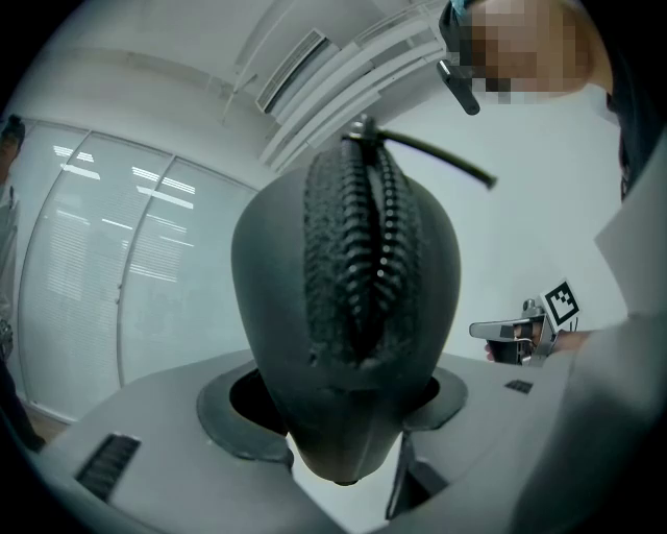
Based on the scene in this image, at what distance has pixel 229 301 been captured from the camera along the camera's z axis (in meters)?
1.196

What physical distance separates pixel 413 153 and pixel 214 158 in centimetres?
180.3

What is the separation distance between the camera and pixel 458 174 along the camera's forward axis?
2.026ft

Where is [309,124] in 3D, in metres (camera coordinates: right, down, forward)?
(-0.241, -1.324, 1.164)

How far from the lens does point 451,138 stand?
0.647 metres

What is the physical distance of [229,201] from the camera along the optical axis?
1.300 meters

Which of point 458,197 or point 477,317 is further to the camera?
point 458,197

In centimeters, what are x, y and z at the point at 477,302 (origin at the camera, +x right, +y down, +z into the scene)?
(56.4, 14.5, 48.6)

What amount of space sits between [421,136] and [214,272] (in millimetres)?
1894

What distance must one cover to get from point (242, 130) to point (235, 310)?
2.040m

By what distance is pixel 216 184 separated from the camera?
120.4 cm

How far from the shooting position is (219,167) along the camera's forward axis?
121.6 cm

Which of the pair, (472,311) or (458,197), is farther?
(458,197)

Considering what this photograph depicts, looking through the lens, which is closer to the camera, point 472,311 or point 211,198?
point 472,311

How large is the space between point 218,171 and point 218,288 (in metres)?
1.145

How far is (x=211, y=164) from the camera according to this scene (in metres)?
1.154

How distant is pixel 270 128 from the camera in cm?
158.9
